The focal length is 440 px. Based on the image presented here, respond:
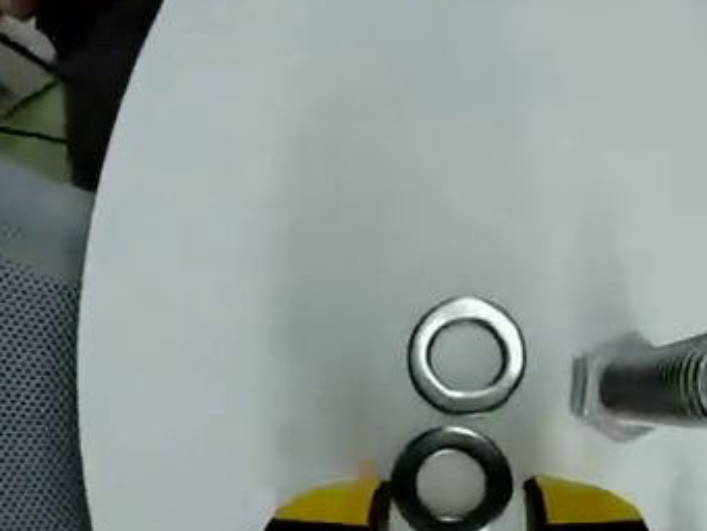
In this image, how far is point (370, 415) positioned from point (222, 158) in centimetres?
11.7

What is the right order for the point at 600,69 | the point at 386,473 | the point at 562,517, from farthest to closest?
the point at 600,69, the point at 386,473, the point at 562,517

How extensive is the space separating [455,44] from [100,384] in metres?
0.206

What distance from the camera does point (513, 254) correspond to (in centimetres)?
13.4

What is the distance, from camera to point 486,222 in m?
0.139

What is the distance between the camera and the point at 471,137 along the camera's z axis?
0.150 meters

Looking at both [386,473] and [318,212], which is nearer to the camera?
[386,473]

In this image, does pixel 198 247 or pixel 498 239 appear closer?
pixel 498 239

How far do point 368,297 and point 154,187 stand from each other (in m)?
0.113

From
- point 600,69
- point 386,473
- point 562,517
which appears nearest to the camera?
point 562,517

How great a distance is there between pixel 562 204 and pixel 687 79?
0.303ft

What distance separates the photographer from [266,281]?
0.501ft

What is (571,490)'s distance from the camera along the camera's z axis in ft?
0.289

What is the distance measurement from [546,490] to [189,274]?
0.464 feet

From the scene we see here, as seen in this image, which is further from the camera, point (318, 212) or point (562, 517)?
point (318, 212)

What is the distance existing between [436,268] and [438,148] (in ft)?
0.148

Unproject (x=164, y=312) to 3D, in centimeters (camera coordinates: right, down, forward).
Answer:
(-7.5, 1.7, 16.1)

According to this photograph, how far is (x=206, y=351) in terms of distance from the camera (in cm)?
15.1

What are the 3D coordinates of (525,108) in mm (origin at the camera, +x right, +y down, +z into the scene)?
(62, -60, 148)

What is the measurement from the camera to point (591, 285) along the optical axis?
12.4 centimetres

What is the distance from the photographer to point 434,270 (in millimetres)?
139

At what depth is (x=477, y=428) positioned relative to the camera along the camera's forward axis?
12.1 centimetres

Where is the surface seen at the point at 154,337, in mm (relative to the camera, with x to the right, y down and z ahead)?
(-80, 26, 159)
